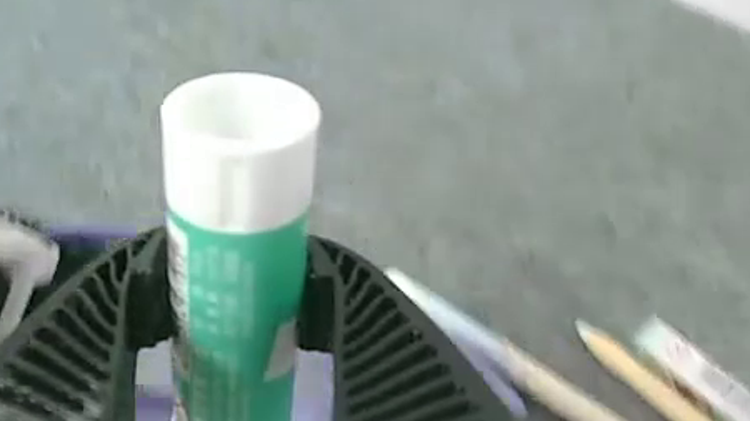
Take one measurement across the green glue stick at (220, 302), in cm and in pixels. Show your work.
True span ≈ 2.1 cm
Edges: (170, 302), (300, 302)
Apparent span = 300 - 170 = 130 px
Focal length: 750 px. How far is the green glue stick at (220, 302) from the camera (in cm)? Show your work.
Depth = focal length * true span / apparent span = 750 * 2.1 / 130 = 12.1 cm
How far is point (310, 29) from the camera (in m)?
0.52
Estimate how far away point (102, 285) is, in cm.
11.1
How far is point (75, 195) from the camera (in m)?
0.44
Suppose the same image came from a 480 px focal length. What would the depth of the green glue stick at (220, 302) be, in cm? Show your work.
Depth = focal length * true span / apparent span = 480 * 2.1 / 130 = 7.8 cm
